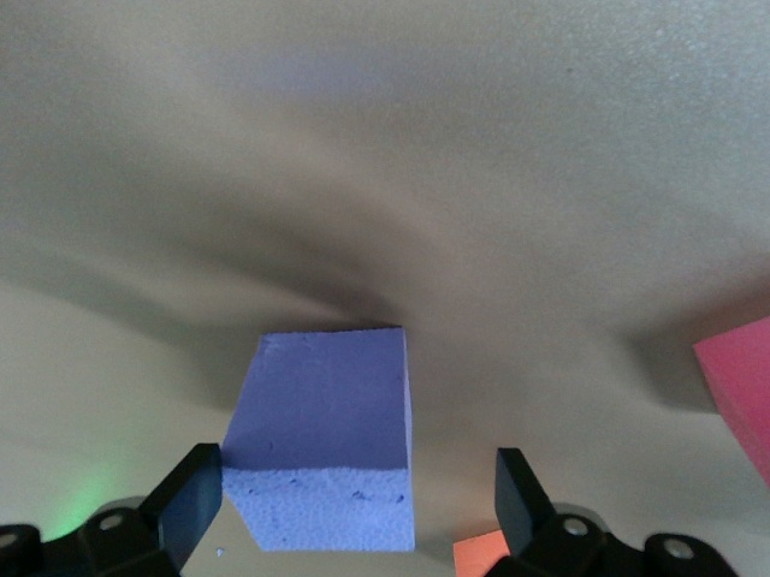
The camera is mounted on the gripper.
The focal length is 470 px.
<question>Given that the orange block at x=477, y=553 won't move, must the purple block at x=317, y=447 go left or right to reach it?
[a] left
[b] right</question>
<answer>[b]</answer>
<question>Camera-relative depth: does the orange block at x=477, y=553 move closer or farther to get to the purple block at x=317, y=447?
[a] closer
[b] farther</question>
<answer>[a]</answer>
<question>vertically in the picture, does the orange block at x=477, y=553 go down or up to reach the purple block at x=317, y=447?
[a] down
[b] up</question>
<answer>[b]</answer>
